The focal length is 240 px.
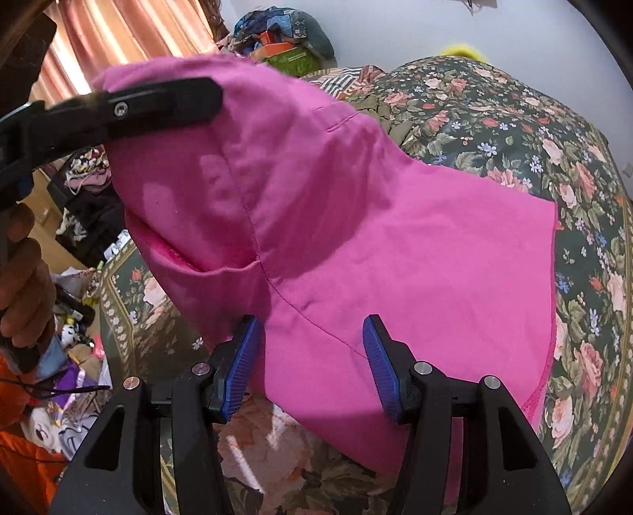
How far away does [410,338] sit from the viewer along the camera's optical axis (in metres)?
0.111

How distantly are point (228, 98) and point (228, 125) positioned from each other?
0.039ft

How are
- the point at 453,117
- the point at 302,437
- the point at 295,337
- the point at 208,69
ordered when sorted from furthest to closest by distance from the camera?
the point at 453,117 > the point at 295,337 > the point at 302,437 > the point at 208,69

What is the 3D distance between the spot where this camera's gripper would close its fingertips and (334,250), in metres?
0.048

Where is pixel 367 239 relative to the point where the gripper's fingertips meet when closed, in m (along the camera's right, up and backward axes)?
(0.036, 0.051, -0.023)

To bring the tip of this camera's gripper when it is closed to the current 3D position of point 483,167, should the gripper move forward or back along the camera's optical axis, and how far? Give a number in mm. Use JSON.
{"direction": "forward", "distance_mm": 99}

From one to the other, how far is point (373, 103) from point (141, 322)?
0.491m

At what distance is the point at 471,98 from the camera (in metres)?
0.333

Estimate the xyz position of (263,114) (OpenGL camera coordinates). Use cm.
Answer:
(-1.9, 6.2, -8.7)

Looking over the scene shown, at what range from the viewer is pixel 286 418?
3.83 inches

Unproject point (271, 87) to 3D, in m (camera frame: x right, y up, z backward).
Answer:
(-0.017, 0.079, -0.089)

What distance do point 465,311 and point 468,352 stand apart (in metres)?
0.024

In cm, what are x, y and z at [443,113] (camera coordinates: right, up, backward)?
(20.0, 22.1, -27.3)

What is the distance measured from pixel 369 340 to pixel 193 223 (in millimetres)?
90

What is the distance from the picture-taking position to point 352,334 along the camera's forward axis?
117mm

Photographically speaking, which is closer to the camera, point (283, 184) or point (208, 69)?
point (208, 69)

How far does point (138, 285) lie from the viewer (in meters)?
0.276

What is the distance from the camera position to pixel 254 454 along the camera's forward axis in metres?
0.086

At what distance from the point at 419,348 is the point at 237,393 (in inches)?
3.34

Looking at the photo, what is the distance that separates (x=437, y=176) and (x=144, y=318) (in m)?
0.349

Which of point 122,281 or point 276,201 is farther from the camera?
point 122,281

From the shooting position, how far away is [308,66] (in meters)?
1.273

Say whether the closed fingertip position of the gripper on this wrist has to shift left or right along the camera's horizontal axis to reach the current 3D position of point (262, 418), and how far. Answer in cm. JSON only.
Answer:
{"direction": "left", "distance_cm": 2.3}

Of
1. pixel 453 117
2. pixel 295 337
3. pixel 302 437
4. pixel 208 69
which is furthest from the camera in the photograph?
pixel 453 117

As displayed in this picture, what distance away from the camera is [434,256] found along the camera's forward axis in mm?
136

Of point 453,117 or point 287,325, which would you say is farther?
point 453,117

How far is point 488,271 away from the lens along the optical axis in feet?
0.398
